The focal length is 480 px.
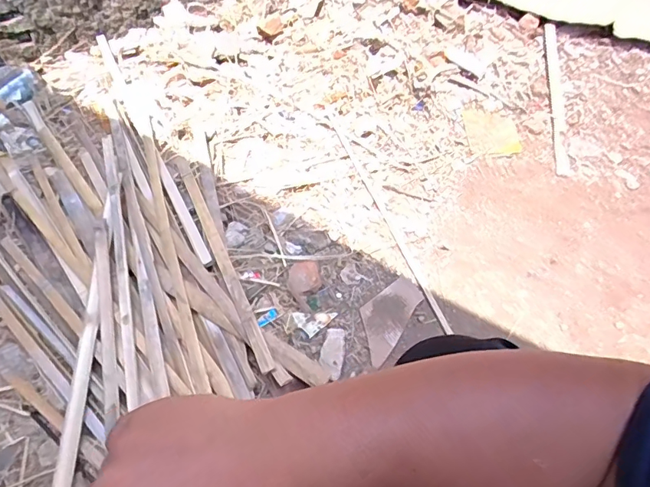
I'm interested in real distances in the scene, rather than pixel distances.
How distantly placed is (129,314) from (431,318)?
1.754ft

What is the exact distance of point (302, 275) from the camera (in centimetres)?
89.7

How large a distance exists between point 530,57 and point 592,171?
467 mm

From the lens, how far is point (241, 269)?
915 mm

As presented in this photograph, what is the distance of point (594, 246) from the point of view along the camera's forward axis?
966 millimetres

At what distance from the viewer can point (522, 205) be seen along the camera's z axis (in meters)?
1.043

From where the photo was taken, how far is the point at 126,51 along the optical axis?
1296 mm

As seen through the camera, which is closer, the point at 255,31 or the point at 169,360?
the point at 169,360

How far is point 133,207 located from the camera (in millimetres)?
928

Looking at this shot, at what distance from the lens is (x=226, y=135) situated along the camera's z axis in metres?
1.117

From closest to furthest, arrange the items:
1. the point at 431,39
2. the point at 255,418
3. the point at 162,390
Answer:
the point at 255,418, the point at 162,390, the point at 431,39

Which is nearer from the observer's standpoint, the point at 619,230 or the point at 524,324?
the point at 524,324

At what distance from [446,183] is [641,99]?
0.676 metres

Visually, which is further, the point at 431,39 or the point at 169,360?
the point at 431,39

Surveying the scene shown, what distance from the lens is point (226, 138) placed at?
3.655 feet

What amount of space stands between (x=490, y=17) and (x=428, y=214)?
811 mm

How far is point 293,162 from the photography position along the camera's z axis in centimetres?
108.2

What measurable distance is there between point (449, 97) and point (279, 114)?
1.449ft

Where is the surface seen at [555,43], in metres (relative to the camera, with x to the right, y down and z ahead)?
(0.675, -0.587, 1.396)

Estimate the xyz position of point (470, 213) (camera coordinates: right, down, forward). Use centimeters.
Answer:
(31.4, -6.6, 103.2)

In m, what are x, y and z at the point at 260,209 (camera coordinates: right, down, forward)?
(-0.132, -0.070, 0.982)

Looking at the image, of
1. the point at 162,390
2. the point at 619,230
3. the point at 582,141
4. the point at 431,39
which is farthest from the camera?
the point at 431,39

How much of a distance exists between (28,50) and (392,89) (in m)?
0.971
